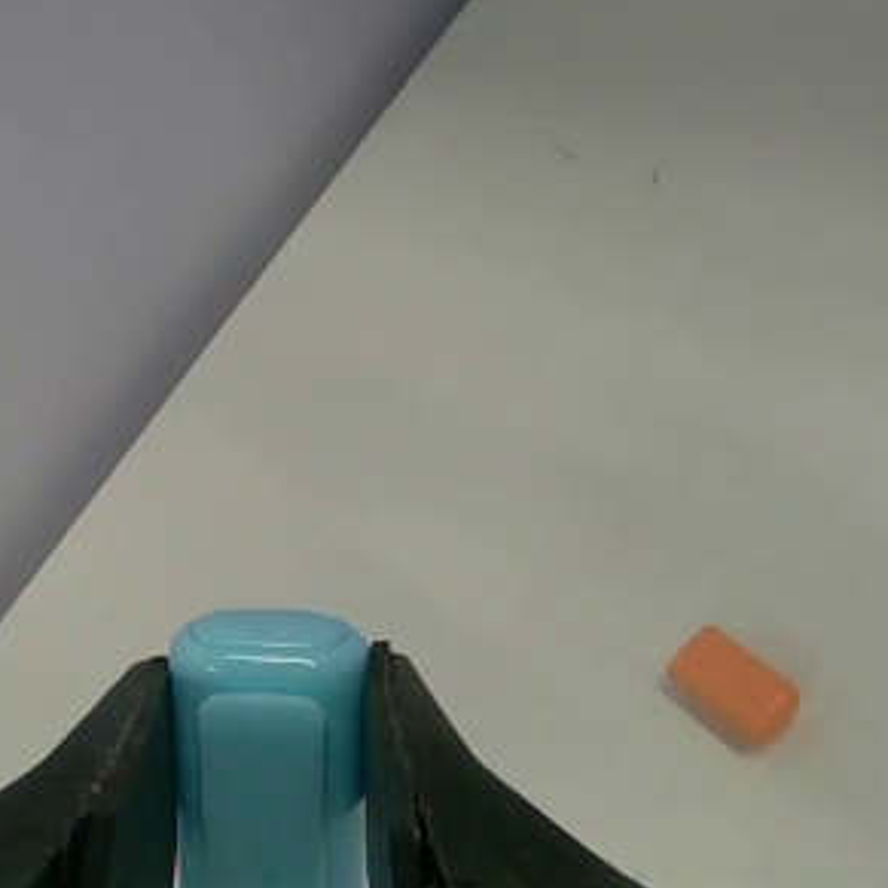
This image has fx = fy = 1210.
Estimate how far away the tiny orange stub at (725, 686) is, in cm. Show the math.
Actual size: about 4.1 cm
Opposite edges: (678, 651), (781, 728)
Size in the image = sqrt((781 - 678)^2 + (728 - 651)^2) = 129 px
Distance = focal length * actual size / size in the image = 1210 * 4.1 / 129 = 38.5 cm
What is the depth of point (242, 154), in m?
0.624
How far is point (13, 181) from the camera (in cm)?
55.0
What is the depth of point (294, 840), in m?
0.139
